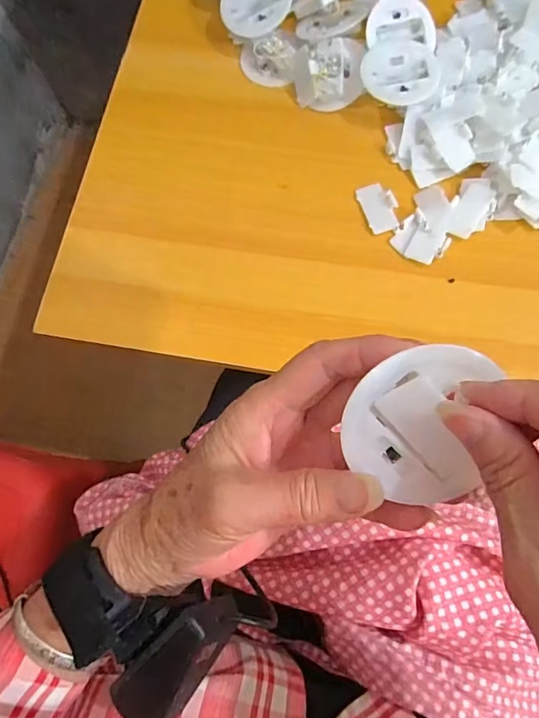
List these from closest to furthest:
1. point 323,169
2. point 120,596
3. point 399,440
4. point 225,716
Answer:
point 399,440 < point 120,596 < point 225,716 < point 323,169

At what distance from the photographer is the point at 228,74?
0.463 meters

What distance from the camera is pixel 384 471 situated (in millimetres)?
193

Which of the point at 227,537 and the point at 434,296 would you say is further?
the point at 434,296

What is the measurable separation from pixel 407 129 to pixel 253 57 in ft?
0.541

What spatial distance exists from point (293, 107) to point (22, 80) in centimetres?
74.7

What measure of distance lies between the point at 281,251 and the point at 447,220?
0.139 metres

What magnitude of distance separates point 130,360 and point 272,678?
2.378ft

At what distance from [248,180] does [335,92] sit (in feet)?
0.358

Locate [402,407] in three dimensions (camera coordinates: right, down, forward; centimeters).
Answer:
(5.0, 1.8, 17.8)

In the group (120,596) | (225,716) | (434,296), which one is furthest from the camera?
(434,296)

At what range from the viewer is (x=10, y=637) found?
0.762 ft

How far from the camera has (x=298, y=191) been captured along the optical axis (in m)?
0.424

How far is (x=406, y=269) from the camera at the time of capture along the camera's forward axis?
1.292 ft

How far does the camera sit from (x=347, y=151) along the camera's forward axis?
1.411 feet

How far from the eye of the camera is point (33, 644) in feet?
0.744

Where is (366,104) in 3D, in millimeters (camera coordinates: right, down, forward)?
(88, -232, 436)

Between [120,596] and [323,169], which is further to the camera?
[323,169]

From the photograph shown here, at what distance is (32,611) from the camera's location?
0.234 metres

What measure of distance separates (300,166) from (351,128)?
0.060 metres

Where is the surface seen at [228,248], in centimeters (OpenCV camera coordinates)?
(-3.6, -9.7, 41.6)

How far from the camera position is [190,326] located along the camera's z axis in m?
0.392

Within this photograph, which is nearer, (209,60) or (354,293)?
(354,293)
